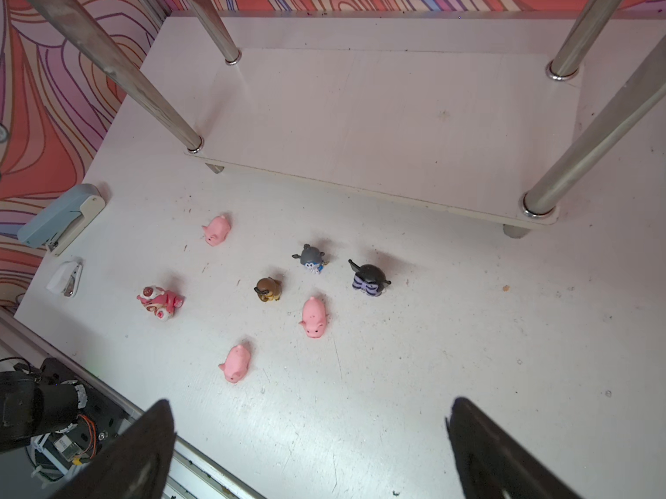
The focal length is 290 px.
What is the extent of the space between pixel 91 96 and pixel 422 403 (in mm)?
845

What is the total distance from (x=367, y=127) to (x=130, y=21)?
67.1cm

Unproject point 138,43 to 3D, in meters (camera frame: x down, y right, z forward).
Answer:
(-0.468, -0.473, 0.672)

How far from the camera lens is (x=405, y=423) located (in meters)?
0.353

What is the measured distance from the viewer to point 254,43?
0.592m

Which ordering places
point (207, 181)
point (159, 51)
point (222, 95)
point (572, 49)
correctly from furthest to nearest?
point (159, 51) > point (207, 181) > point (222, 95) > point (572, 49)

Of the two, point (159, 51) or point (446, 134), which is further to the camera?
point (159, 51)

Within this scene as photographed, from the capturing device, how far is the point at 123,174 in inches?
22.19

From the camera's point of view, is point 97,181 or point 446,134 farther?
point 97,181

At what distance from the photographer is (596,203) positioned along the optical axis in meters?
0.378

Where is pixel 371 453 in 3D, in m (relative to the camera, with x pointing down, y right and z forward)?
(0.224, 0.044, 0.350)

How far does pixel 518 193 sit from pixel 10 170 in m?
0.849

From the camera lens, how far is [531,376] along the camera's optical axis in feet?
1.125

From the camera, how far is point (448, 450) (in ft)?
1.108

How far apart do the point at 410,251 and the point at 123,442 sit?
1.225 ft

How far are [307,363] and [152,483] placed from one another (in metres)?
0.324

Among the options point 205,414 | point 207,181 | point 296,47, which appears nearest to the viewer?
point 205,414

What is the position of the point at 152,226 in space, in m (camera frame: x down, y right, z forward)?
(-0.040, -0.332, 0.512)

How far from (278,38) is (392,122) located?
36.0 centimetres

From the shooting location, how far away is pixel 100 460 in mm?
65

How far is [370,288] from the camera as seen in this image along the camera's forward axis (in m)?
0.347

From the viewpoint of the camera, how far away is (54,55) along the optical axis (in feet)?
1.760

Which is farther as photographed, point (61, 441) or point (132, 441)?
point (61, 441)
